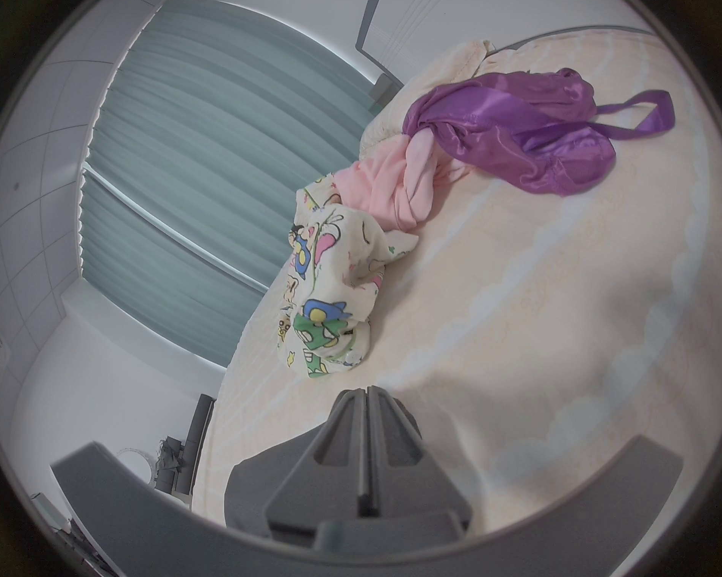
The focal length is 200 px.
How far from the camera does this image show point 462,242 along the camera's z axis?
0.14 metres

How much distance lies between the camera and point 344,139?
116.5 cm

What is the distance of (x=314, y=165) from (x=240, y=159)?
0.54 meters

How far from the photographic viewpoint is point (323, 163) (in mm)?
1231

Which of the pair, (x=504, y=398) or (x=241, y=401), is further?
(x=241, y=401)

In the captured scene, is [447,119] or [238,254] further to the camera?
[238,254]

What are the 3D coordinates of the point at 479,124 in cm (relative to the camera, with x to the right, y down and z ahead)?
(9.3, -12.8, 11.1)

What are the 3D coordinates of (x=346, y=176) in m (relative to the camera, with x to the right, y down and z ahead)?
(-0.016, -0.127, 0.206)

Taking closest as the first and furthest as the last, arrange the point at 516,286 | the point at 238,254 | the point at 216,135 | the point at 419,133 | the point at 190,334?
1. the point at 516,286
2. the point at 419,133
3. the point at 216,135
4. the point at 238,254
5. the point at 190,334

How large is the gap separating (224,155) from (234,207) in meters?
0.39

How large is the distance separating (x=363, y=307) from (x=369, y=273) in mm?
44

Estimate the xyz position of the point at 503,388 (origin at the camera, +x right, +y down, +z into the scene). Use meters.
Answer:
(0.068, 0.047, 0.074)

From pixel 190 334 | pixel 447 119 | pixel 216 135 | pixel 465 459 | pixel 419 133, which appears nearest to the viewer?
pixel 465 459

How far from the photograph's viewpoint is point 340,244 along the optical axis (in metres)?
0.14

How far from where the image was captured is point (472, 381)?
0.09m

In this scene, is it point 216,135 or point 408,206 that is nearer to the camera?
point 408,206

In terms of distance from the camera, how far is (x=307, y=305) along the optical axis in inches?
5.46

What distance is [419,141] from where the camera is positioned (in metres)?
0.18

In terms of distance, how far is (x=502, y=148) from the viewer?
0.330ft

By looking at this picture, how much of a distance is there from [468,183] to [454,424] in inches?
8.23

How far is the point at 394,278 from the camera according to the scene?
0.19 metres

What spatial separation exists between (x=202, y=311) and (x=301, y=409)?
7.219ft

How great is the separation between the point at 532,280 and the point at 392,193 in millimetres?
154
